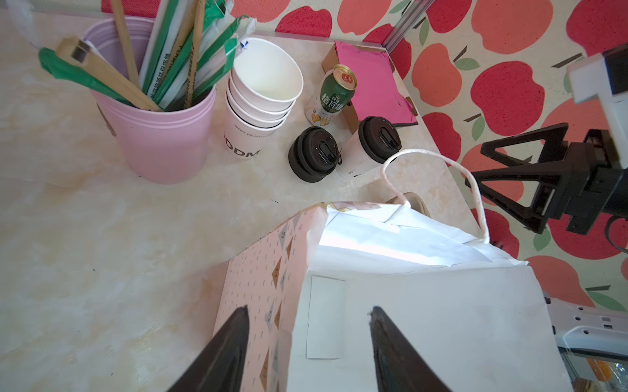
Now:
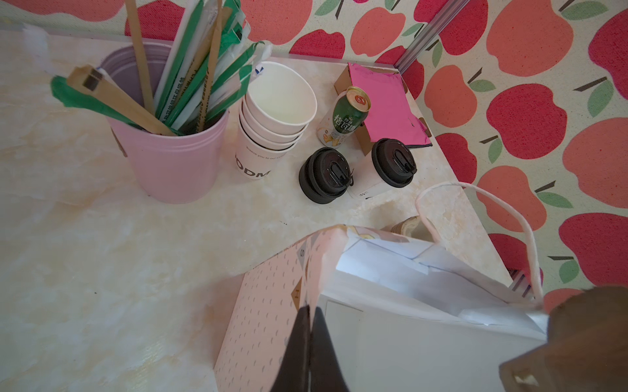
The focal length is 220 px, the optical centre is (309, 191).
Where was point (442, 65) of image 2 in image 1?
[429, 44]
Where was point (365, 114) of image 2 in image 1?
[352, 92]
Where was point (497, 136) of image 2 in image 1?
[481, 114]
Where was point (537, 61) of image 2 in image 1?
[519, 38]
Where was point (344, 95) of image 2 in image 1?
[331, 73]
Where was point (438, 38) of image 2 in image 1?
[425, 16]
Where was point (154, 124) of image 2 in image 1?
[142, 100]
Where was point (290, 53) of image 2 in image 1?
[276, 31]
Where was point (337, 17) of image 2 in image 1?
out of view
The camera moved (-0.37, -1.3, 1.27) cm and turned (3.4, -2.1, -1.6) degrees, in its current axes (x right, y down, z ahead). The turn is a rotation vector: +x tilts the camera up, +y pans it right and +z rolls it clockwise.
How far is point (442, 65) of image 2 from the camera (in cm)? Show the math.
Same point in image 1: (429, 44)
Lens distortion: small, but non-square pixels can throw off triangulation
Depth by eye ≈ 71.0 cm
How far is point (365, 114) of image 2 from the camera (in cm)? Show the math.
Same point in image 1: (352, 92)
Lens distortion: small
Without the rotation = (352, 92) rotated by (-3.4, 2.1, 1.6) degrees = (362, 108)
Parallax in y = 108 - 114 = -6 px, too small to triangulate
Depth by eye ≈ 40.5 cm
